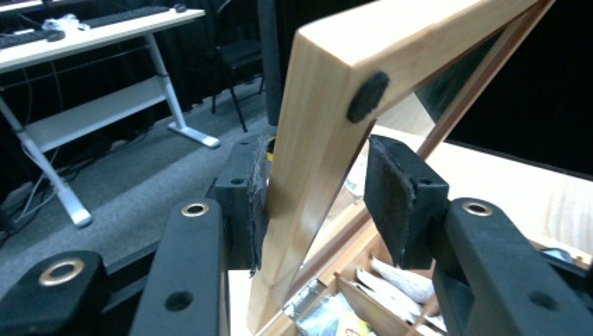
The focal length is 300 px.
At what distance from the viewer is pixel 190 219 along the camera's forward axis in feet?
0.232

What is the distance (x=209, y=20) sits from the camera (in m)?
1.914

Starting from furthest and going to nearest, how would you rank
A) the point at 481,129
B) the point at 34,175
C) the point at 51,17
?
the point at 34,175 → the point at 51,17 → the point at 481,129

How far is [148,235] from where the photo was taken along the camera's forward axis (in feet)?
4.301

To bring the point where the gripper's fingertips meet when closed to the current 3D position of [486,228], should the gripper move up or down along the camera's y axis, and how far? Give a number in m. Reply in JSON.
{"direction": "down", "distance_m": 0.018}

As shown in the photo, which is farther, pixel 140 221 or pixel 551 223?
pixel 140 221

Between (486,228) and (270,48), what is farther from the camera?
(270,48)

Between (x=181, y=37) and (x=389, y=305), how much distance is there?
222.1 centimetres

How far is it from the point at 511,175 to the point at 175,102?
1.892m

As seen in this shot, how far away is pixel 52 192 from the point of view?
5.277 ft

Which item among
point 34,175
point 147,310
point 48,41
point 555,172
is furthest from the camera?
point 34,175

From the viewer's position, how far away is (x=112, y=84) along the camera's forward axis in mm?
1769

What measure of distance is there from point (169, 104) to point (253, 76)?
2.828ft

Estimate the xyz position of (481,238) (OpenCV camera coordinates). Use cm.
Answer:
(3.9, 1.5, 6.3)

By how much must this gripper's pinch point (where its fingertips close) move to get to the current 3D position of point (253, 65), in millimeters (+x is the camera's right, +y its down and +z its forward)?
(-275, -649, 1813)

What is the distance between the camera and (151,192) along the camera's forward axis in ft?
5.096

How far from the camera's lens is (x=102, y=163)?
1.820m

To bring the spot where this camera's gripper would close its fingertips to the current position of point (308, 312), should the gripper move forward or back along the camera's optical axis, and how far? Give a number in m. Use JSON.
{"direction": "forward", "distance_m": 0.127}

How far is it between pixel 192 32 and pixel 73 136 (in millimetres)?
1027

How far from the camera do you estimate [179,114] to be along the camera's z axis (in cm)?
196.9

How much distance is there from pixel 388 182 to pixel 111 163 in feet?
6.770

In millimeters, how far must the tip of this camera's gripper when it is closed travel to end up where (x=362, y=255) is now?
199

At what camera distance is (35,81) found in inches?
59.57

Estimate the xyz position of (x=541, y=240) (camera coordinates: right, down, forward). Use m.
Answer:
(0.214, 0.063, 0.262)

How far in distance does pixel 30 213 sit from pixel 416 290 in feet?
6.197

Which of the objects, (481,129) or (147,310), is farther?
(481,129)

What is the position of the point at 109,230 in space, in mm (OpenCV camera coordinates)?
(-842, 279, 1360)
